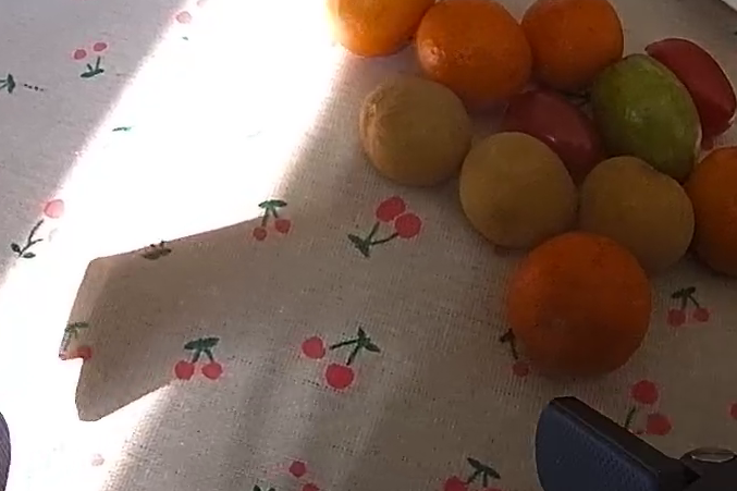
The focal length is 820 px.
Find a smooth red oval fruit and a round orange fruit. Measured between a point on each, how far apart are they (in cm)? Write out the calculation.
Smooth red oval fruit: pixel (701, 75), depth ~ 19.8 cm
Round orange fruit: pixel (471, 46), depth ~ 19.7 cm
Difference in the image plane ~ 6.7 cm
Depth difference = 19.8 - 19.7 = 0.1 cm
Total distance = sqrt(difference in the image plane**2 + depth difference**2) = sqrt(6.7**2 + 0.1**2) = 6.7 cm
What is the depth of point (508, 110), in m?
0.20
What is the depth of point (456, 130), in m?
0.19
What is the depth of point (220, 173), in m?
0.21
